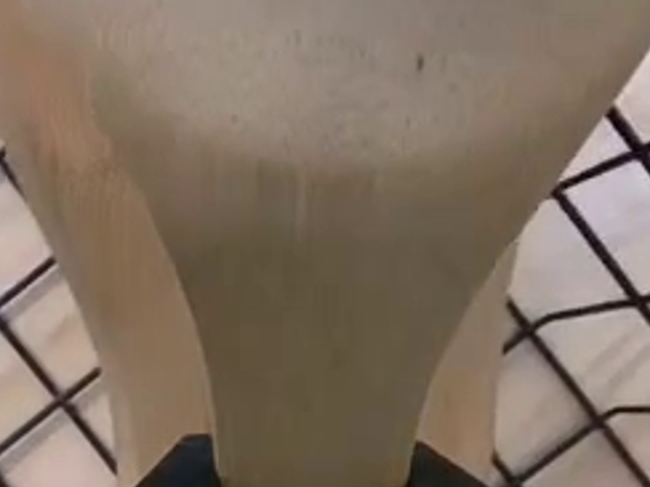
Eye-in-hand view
(1) Is the spot at 496,137 nearer the camera than the spot at 627,166, or is it the reverse?
(A) the spot at 496,137
(B) the spot at 627,166
Solution: A
(2) Range to the pale wooden spatula seen at 326,99?
(A) 6.8 cm
(B) 12.0 cm
(C) 21.1 cm
Solution: A
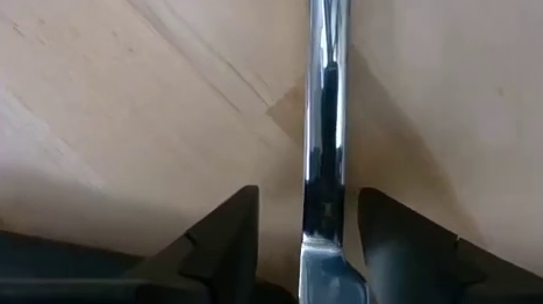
(3) Range to the silver metal handle seen at 326,72?
(A) 31.9 cm
(B) 10.2 cm
(C) 18.0 cm
(D) 56.4 cm
Solution: B
